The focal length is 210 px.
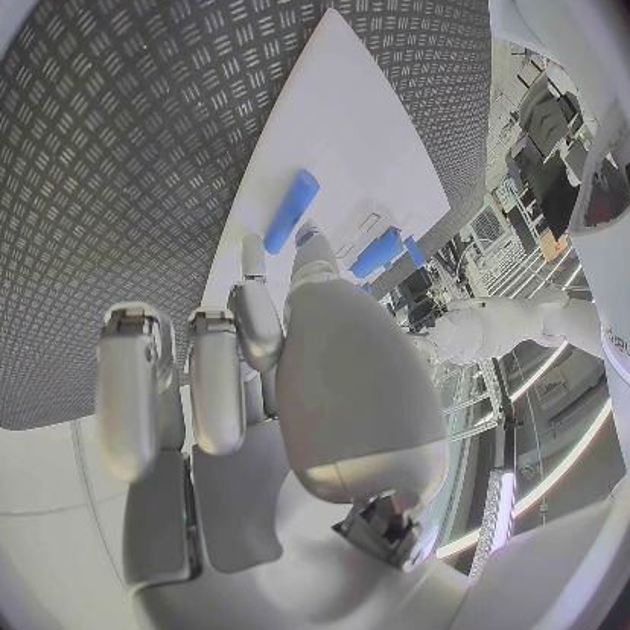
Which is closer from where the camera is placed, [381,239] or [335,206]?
[335,206]

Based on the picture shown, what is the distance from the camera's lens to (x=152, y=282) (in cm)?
11.7

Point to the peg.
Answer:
[291, 210]

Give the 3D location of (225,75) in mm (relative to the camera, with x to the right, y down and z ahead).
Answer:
(-34, -75, 53)

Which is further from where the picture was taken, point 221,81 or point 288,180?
point 288,180

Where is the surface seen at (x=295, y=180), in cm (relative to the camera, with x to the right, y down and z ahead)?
(-1.0, -6.3, 11.0)

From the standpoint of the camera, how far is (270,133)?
0.082m

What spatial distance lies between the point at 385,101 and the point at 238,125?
0.286 feet

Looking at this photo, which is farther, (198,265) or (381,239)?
(381,239)

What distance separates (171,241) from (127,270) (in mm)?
36

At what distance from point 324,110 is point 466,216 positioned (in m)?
0.601

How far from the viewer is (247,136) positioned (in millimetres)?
80

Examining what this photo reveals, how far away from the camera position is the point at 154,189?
0.238ft

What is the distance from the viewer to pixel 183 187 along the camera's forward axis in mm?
82

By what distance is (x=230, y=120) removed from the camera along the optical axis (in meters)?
0.070

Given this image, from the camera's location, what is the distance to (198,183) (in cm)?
8.5

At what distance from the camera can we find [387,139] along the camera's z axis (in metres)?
0.120

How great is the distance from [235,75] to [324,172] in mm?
76
